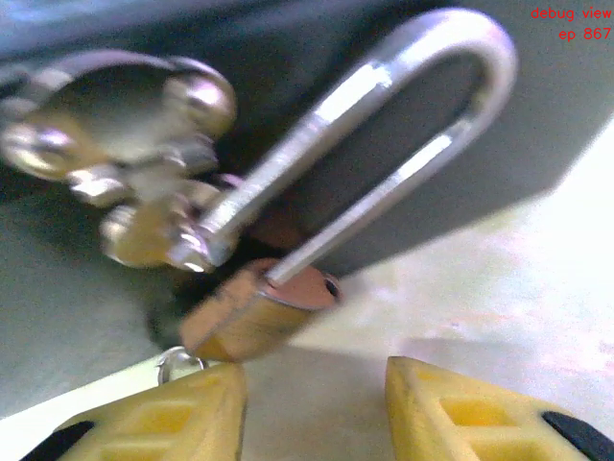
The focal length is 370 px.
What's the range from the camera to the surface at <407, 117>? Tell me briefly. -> That's 65 mm.
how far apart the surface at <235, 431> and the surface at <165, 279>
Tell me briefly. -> Looks like 38 mm.
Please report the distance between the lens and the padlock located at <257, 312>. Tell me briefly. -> Somewhere near 78 mm.
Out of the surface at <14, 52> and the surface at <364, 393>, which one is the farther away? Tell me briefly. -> The surface at <364, 393>, by depth.
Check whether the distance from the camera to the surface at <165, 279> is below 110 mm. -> yes
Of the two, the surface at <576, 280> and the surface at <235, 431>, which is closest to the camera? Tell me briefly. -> It looks like the surface at <235, 431> is nearer.
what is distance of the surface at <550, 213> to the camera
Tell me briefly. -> The camera is 123 mm from the surface at <550, 213>.
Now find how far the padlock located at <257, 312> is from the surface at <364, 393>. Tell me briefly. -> 40 mm or so.
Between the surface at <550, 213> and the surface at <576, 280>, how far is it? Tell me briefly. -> It's about 24 mm.
